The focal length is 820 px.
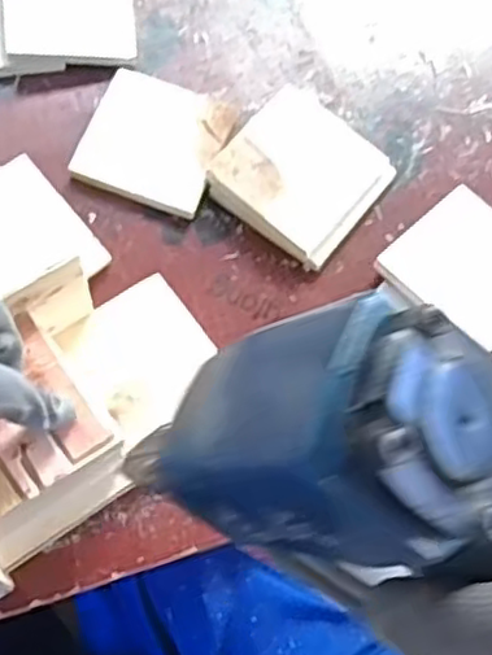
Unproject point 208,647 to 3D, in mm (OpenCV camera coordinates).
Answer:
(-23, 195, 493)

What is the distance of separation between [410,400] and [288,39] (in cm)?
47.1

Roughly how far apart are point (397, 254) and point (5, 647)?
39.9 cm

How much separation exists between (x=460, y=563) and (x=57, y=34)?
470 millimetres

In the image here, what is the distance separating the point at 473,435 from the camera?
0.692 ft

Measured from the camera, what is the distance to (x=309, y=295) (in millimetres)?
541

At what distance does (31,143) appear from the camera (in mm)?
563

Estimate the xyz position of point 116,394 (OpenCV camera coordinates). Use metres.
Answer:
(-0.077, 0.040, 0.480)

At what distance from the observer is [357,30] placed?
62.3 cm

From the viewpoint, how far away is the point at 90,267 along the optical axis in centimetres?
51.8

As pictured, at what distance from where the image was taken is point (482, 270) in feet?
1.768

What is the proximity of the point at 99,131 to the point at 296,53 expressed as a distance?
160mm

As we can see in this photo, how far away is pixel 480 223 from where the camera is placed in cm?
55.6

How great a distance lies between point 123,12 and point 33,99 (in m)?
0.093

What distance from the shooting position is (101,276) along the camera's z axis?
535 mm

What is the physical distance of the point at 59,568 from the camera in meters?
0.461

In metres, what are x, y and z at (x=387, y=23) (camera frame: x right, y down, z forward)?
(0.103, -0.225, 0.627)
